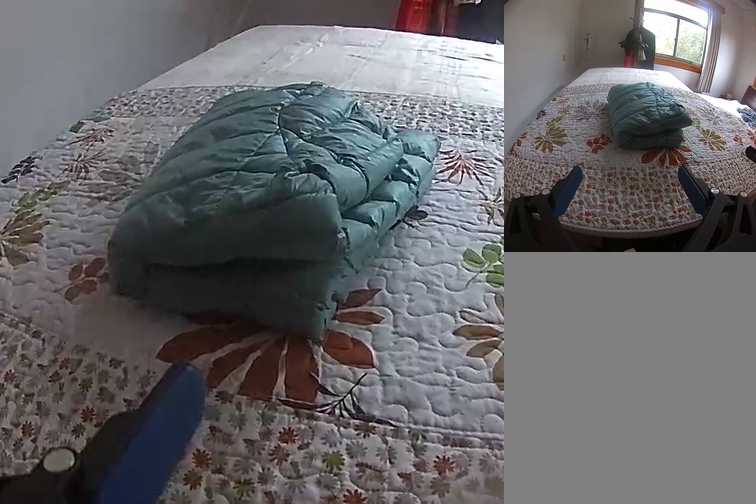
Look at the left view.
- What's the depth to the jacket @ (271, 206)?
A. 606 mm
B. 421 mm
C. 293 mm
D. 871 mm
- C. 293 mm
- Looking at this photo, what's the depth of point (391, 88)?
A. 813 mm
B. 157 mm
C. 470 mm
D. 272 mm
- A. 813 mm
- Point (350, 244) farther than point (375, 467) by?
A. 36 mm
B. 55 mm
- B. 55 mm
